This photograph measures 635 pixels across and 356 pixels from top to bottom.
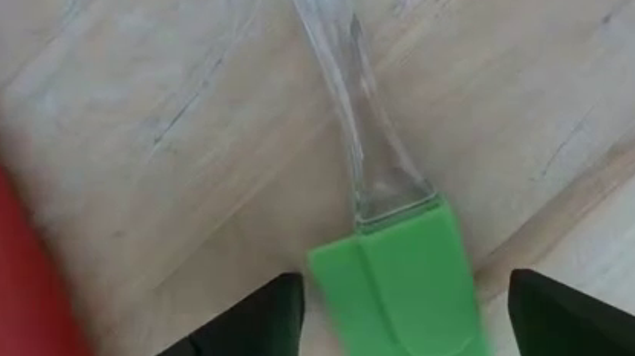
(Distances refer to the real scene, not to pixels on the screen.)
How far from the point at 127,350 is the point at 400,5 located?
0.261 ft

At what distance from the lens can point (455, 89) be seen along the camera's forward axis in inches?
3.36

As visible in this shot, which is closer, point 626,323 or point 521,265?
point 626,323

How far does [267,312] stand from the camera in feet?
0.27

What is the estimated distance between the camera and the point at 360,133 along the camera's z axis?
87 mm

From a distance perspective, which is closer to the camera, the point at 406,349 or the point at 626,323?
the point at 626,323

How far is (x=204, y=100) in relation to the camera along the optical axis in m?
0.09

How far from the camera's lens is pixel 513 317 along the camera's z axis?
96mm

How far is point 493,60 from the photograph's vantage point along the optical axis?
0.08 meters

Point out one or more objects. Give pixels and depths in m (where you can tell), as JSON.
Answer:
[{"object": "clear-handled spatula", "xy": [413, 310]}, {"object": "wooden table", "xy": [595, 60], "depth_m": 0.085}]

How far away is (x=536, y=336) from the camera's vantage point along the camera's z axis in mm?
87

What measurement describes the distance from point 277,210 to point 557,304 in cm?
5.1

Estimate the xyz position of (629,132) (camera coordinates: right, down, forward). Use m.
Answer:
(0.058, -0.009, 0.088)

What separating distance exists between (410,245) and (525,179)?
0.03m

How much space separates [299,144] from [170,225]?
0.03m

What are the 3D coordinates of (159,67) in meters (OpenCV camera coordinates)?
(-0.025, -0.018, 0.083)

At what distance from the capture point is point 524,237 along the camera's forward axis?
92mm
